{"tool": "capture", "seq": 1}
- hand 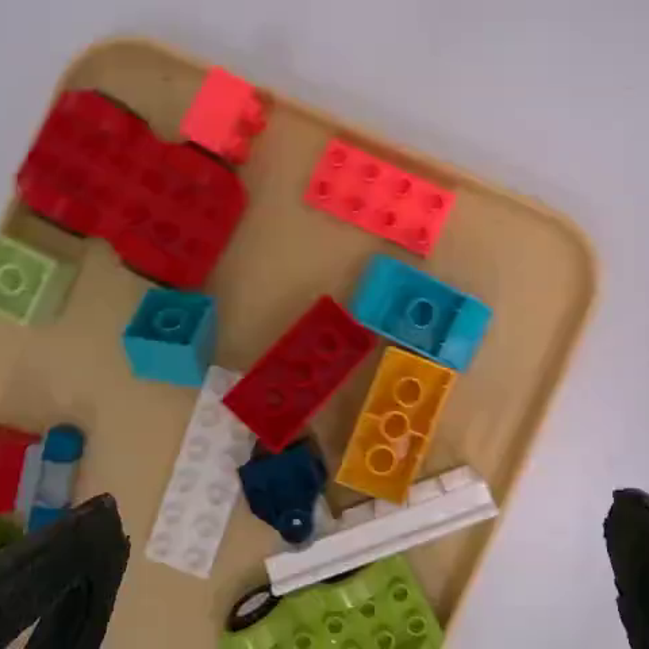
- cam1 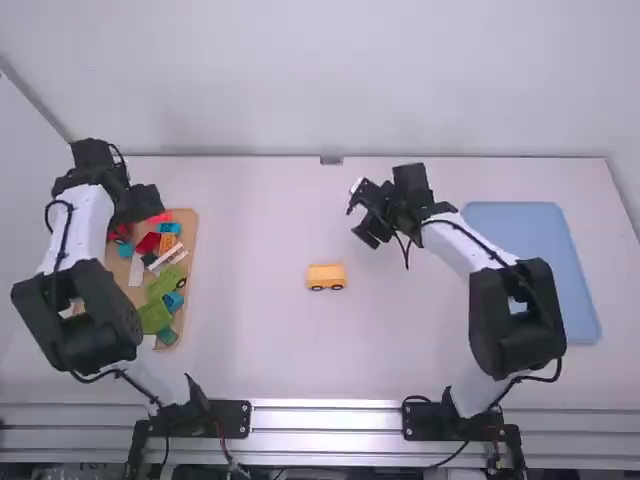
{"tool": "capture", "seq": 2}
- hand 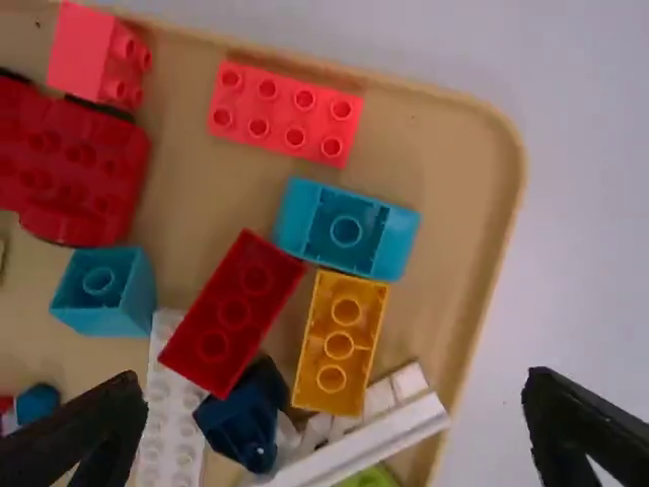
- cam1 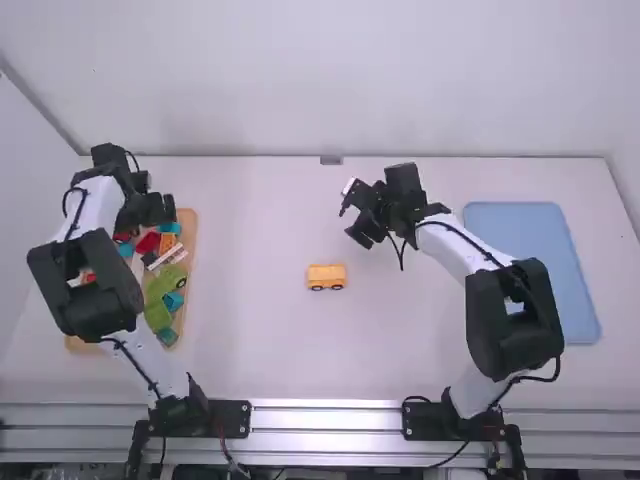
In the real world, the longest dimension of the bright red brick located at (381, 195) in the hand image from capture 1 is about 7 centimetres.
